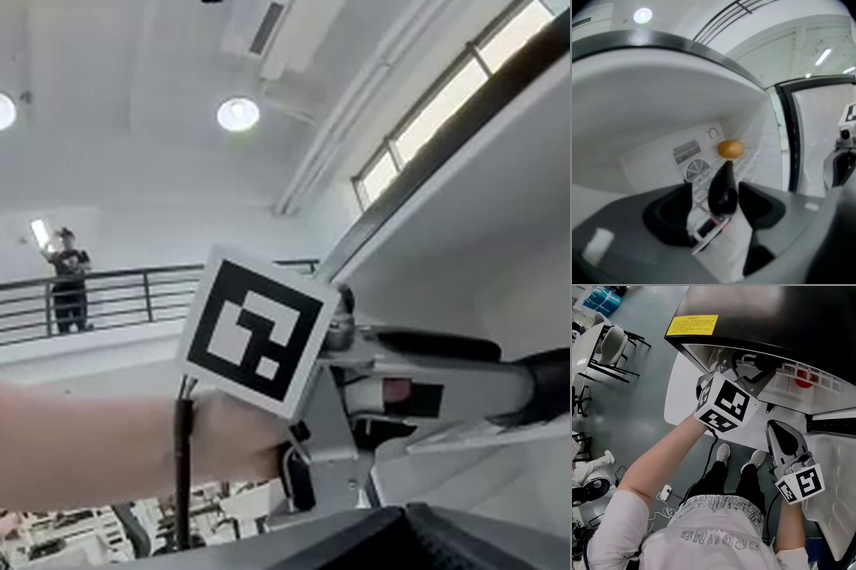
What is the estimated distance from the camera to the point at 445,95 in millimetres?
3618

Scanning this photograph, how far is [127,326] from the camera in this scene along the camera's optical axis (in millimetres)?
4366

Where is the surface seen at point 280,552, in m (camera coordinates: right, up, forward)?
(-0.005, -0.063, 0.070)

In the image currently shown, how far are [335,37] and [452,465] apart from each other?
191.12 inches

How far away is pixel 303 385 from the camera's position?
0.508ft

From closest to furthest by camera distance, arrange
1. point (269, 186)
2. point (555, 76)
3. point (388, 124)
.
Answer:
point (555, 76)
point (388, 124)
point (269, 186)

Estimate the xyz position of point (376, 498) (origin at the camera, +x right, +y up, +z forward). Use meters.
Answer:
(0.068, -0.182, 0.254)

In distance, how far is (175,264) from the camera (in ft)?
16.077

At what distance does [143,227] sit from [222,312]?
5264 millimetres

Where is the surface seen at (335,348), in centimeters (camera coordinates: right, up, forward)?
(2.5, -3.2, 17.3)

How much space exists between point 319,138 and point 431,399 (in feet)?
16.390

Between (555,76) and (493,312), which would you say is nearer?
(555,76)

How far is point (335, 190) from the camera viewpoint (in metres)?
5.212

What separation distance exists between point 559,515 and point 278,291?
1.334 ft

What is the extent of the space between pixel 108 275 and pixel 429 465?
492.0 cm

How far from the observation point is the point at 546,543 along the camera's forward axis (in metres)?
0.052

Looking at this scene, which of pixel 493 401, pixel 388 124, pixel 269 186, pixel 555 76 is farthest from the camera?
pixel 269 186

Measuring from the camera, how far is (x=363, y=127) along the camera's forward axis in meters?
4.486

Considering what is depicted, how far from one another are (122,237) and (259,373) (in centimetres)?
522.4

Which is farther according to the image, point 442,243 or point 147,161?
point 147,161

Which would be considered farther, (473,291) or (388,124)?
(388,124)

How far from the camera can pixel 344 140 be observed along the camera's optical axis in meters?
4.678

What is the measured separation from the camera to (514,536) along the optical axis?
6.0cm
